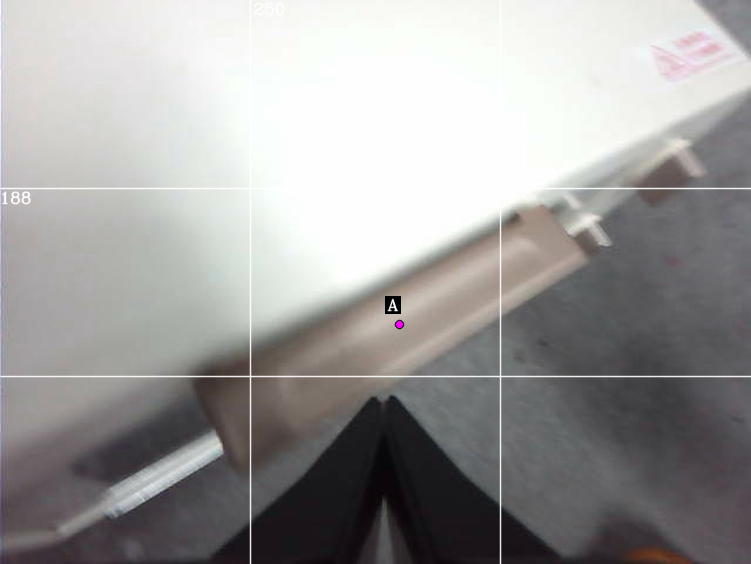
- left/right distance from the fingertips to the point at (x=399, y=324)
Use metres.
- 0.004m to the right.
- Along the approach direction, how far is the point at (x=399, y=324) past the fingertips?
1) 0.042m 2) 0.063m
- 1)
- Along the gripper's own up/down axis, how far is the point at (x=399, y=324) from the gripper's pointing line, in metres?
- 0.002m up.
